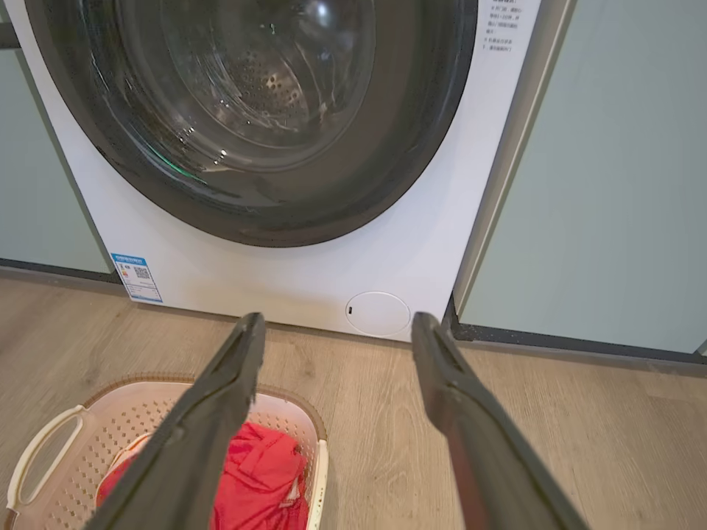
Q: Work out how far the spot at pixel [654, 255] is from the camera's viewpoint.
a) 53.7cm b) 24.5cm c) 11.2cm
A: a)
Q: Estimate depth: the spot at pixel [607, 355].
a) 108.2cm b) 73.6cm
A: b)
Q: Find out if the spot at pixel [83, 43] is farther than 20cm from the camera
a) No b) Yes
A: b)
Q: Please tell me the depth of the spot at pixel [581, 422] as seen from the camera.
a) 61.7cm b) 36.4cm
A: a)
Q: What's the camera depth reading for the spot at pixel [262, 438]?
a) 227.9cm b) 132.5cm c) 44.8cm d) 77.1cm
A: c)
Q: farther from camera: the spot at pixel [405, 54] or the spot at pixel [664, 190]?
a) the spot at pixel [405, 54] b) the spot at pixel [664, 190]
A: b)
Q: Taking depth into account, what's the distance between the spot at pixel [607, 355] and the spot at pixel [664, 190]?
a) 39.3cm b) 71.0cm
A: a)
